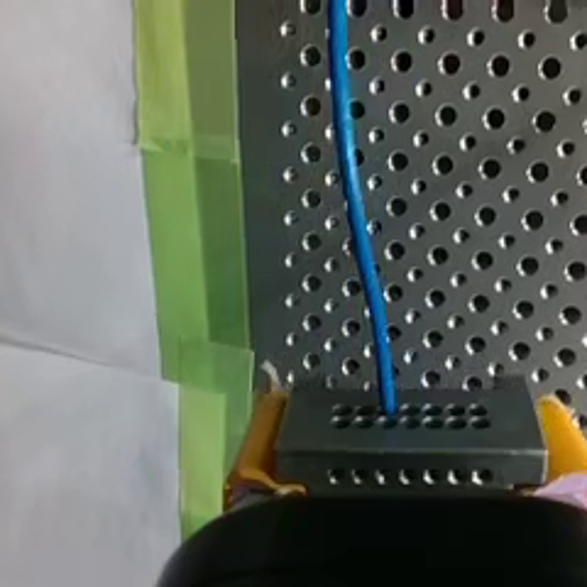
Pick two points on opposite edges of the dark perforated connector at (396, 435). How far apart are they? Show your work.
Real size ≈ 4.0 cm
Edge pixels: (277, 435), (541, 435)
Apparent size = 541 - 277 = 264 px
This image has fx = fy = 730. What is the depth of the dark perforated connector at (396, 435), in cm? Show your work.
Distance = focal length × real size / apparent size = 730 × 4.0 / 264 = 11.1 cm
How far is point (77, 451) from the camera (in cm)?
42.8
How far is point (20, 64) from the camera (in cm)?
35.1
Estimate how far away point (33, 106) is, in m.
0.36
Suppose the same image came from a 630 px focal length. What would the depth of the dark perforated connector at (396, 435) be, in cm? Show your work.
Distance = focal length × real size / apparent size = 630 × 4.0 / 264 = 9.5 cm
